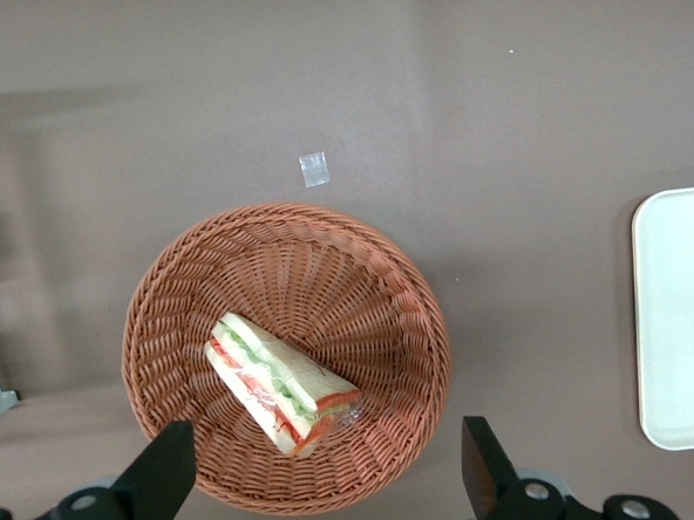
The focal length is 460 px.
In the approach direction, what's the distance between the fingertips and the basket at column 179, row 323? 0.279 meters.
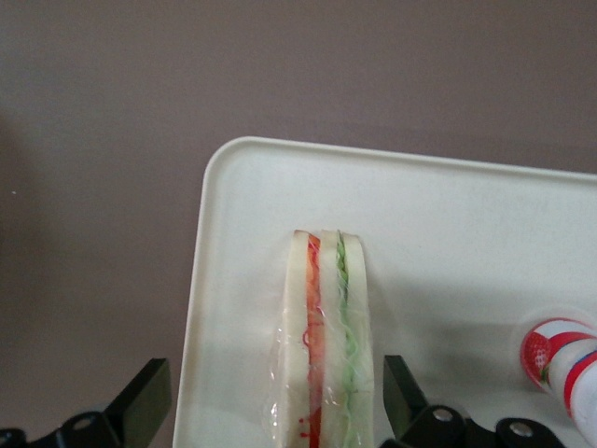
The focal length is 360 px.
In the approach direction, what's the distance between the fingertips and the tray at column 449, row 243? 0.088 meters.
